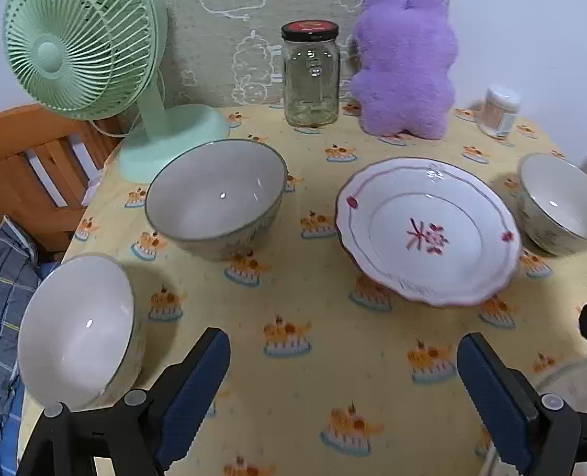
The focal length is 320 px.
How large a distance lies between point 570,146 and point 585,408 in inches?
24.27

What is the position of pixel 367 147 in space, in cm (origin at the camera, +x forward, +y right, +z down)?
(38.9, 9.1, -11.5)

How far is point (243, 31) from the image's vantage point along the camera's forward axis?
398mm

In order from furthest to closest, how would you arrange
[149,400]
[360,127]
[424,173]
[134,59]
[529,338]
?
[360,127] > [424,173] > [134,59] > [529,338] > [149,400]

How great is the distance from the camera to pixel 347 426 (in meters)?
0.20

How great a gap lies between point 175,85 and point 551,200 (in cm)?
56.3

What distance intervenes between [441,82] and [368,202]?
0.20 metres

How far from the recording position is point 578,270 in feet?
0.81

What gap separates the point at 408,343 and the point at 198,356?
0.19 meters

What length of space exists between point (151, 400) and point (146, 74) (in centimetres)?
29.7

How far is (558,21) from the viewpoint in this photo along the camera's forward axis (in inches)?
11.71

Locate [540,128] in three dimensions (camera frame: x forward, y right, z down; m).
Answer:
(0.425, 0.431, -0.204)

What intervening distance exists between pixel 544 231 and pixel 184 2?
0.53 m

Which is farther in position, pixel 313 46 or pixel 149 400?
pixel 313 46

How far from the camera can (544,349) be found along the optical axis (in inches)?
8.09

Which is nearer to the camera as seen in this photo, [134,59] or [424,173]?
[134,59]

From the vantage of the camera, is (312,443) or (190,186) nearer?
(312,443)

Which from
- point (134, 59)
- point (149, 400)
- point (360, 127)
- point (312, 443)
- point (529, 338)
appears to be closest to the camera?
point (149, 400)

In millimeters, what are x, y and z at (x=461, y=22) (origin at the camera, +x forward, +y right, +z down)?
(352, 235, -328)

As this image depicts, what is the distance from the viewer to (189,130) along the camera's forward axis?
0.41 meters

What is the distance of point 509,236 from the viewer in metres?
0.25

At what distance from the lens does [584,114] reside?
417mm

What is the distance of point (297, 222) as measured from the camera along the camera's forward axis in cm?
31.9
